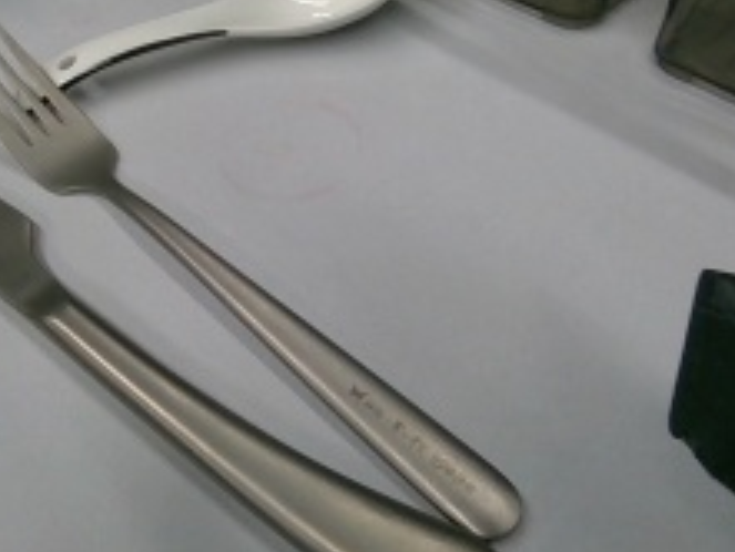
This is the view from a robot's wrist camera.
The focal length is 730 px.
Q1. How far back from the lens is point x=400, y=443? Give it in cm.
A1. 14.4

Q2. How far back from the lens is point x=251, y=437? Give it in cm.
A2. 14.4

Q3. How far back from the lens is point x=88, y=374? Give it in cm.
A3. 15.4

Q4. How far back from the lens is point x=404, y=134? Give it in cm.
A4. 19.6

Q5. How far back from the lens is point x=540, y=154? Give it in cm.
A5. 18.9

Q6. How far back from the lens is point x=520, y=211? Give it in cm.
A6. 17.9

